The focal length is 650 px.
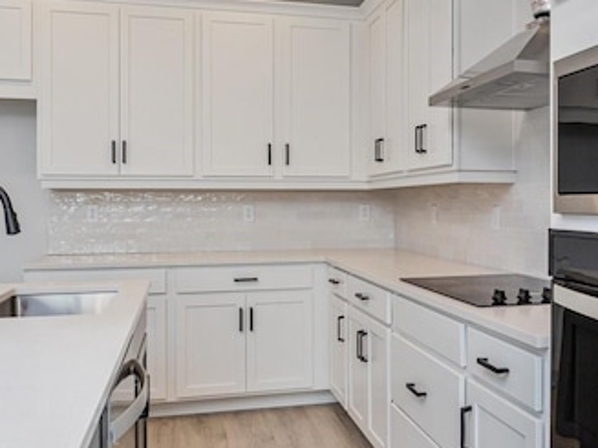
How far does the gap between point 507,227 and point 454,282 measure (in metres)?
0.51

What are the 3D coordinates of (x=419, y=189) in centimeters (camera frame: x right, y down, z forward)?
(75, -22, 396)

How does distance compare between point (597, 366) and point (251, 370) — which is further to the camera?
point (251, 370)

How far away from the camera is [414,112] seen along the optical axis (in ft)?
10.3

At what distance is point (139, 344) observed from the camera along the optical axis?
2222 mm

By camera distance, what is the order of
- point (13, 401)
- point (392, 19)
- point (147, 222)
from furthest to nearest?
1. point (147, 222)
2. point (392, 19)
3. point (13, 401)

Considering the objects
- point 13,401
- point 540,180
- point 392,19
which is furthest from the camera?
point 392,19

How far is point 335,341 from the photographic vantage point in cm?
369

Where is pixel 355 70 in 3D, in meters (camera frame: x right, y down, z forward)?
(0.37, -0.97, 4.08)

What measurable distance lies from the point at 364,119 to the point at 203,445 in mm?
2099

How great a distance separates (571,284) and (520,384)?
424mm

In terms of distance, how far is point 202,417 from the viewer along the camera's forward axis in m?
3.83

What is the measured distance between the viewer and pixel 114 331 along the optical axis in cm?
170

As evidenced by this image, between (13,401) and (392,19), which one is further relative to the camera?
(392,19)

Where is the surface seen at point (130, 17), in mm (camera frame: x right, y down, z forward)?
(-970, -1210, 3891)

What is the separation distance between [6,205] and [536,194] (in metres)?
1.92

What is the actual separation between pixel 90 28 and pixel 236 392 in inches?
88.6

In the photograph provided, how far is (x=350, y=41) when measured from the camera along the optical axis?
4.07m

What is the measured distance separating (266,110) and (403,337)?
202 cm

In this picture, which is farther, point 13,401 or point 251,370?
point 251,370

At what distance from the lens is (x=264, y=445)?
131 inches

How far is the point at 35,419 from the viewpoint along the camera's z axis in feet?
3.38

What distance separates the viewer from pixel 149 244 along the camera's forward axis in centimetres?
430
